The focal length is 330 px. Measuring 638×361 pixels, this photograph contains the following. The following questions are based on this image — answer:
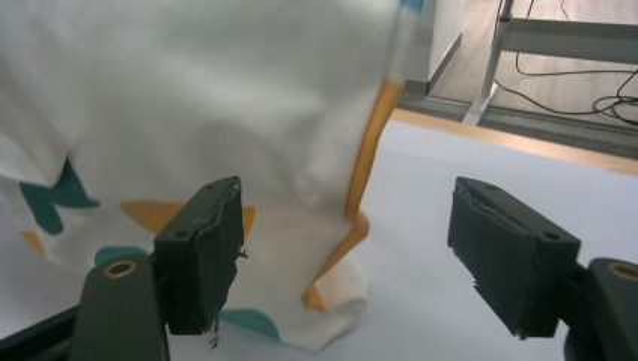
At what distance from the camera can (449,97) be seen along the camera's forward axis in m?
1.733

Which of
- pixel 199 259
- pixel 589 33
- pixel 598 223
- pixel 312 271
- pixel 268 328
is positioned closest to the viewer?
pixel 199 259

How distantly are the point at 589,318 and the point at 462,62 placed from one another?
7.413 feet

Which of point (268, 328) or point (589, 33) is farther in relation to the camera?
point (589, 33)

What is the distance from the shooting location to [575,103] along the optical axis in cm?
162.0

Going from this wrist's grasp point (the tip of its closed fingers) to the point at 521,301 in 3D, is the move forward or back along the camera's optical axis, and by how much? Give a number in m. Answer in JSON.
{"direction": "back", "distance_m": 0.039}

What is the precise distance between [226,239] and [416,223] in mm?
249

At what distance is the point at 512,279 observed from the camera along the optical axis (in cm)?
7.6

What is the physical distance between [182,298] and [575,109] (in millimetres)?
2025

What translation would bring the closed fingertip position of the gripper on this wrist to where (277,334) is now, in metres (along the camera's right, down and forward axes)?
(-0.038, 0.104, 0.121)

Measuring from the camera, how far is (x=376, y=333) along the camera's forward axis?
23.5 cm

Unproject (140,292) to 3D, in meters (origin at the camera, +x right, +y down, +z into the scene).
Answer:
(-0.034, 0.021, 0.062)

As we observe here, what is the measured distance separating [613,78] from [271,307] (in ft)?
7.522

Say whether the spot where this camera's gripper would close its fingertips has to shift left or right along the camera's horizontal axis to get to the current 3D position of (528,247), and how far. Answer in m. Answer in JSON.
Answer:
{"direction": "right", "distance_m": 0.036}

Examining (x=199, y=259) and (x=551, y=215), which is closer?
(x=199, y=259)

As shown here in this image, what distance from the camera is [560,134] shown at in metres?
1.465

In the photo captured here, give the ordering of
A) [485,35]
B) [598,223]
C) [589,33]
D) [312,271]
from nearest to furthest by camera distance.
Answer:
[312,271] → [598,223] → [589,33] → [485,35]

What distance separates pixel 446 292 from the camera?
25.4 centimetres

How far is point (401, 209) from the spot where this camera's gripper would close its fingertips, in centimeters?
22.1

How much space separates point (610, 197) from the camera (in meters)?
0.308

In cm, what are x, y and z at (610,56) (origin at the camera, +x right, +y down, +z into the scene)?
(118.9, -50.5, 132.6)

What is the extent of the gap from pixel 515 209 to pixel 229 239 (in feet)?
0.242

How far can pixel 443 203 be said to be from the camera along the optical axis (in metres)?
0.321

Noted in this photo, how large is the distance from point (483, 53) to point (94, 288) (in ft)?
8.047

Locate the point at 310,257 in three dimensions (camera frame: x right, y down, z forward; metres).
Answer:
(-0.004, 0.044, 0.185)

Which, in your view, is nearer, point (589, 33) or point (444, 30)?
point (589, 33)

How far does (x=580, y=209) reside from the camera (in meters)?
0.300
